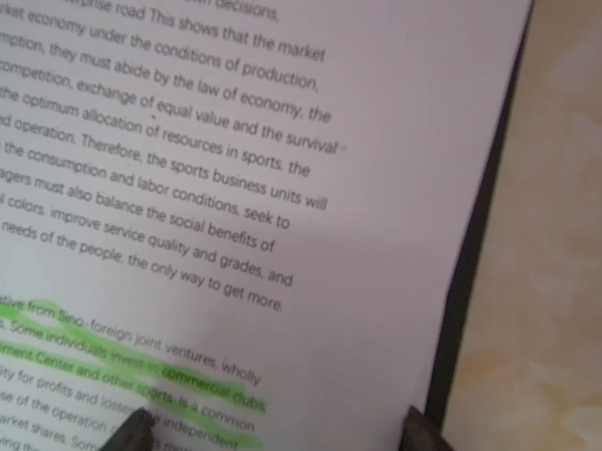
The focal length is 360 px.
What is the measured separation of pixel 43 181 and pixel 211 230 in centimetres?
4.6

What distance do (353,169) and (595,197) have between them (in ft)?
0.206

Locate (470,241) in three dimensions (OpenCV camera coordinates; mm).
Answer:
(43, 4, 95)

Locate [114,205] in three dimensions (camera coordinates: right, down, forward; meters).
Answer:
(-0.049, -0.005, 0.090)

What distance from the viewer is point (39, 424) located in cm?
9.7

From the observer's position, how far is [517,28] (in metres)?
0.091

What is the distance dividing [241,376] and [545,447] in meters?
0.086

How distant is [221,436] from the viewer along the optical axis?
9.8 centimetres

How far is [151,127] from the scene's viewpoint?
88 mm

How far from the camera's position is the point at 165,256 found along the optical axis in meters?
0.092

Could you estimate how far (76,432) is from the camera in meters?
0.097

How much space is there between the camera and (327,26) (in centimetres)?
8.7

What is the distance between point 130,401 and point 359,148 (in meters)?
0.090

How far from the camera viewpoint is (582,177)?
0.321 ft

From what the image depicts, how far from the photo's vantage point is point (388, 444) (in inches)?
3.91

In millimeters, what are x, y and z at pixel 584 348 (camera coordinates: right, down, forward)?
(75, 31, 102)

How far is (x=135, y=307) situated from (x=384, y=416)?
7.2 centimetres

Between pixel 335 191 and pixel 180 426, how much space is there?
74 millimetres
